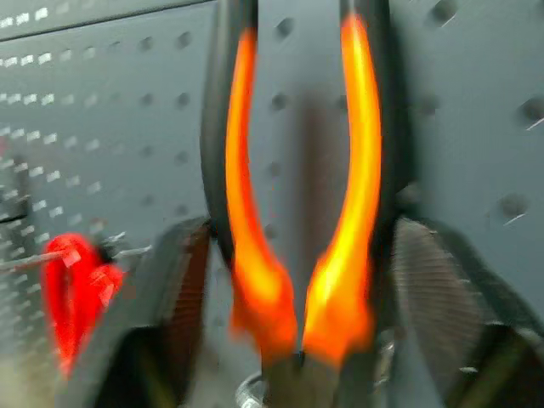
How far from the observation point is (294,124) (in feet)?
0.401

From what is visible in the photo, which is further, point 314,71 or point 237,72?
point 314,71

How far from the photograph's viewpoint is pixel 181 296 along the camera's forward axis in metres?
0.065

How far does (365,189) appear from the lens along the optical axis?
0.080 metres

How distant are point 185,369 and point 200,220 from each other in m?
0.034

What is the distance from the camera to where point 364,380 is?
0.323ft

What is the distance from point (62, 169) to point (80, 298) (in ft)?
0.257

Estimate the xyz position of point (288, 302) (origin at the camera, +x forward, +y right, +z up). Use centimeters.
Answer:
(8.5, 0.5, -2.5)

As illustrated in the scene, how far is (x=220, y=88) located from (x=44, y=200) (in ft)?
0.629

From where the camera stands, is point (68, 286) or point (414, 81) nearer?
point (414, 81)

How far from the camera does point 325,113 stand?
11.5 cm

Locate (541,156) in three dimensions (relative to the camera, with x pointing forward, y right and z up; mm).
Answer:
(87, 72, 12)

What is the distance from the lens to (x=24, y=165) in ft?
0.721

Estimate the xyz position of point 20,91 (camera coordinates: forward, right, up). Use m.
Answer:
(0.208, -0.155, 0.070)

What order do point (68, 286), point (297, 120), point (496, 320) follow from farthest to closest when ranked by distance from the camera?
1. point (68, 286)
2. point (297, 120)
3. point (496, 320)

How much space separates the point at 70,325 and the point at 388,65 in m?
0.194

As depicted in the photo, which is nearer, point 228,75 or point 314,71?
point 228,75

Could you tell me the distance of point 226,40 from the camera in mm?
77

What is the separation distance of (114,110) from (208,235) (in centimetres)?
11.6

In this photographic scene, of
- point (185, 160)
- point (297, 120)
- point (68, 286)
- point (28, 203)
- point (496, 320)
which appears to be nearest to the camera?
point (496, 320)

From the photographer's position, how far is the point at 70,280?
0.589ft

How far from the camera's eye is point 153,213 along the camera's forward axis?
0.160 m

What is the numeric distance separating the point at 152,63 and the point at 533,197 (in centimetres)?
15.0
